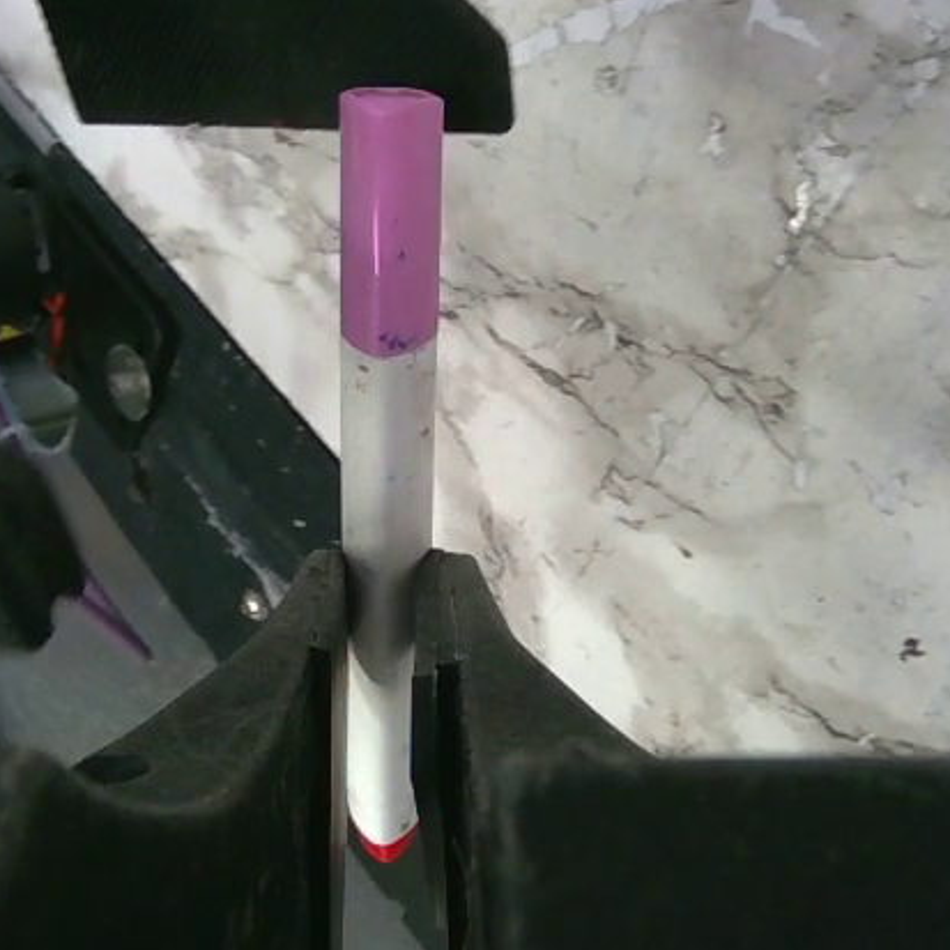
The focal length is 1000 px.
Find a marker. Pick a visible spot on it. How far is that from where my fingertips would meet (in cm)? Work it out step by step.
Where the fingertips would meet: pixel (396, 569), depth: about 14.9 cm
Marker: pixel (389, 118), depth: about 11.1 cm
Forward = object depth - fingertip depth = 11.1 - 14.9 = -3.8 cm
Right of the fingertips: about 0.1 cm
Down from the fingertips: about -5.5 cm
Total distance = sqrt(forward^2 + right^2 + down^2) = sqrt((-3.8)^2 + 0.1^2 + (-5.5)^2) = 6.7 cm
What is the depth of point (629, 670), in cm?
25.9
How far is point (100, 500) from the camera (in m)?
0.443
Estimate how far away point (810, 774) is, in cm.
3.3
